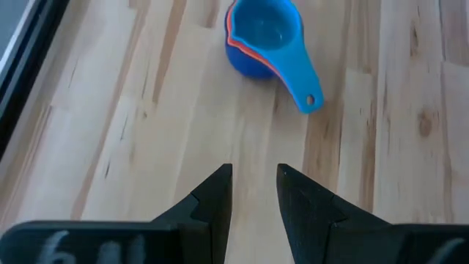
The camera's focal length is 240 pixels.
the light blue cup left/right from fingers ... 2.3 cm to the right
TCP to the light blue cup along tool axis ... 19.5 cm
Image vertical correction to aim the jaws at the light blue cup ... up
